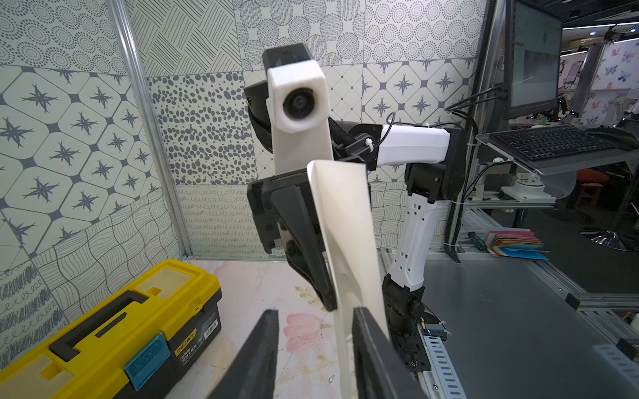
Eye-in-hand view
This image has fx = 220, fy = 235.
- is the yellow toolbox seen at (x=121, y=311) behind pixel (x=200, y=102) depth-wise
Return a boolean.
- false
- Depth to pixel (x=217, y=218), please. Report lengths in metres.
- Roughly 0.883 m.
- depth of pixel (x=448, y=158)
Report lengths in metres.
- It's about 0.403 m away.
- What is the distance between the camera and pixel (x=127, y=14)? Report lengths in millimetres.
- That's 654 mm.
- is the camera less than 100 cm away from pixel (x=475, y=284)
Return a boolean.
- true
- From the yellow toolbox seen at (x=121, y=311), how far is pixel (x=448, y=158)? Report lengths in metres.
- About 0.674 m apart.
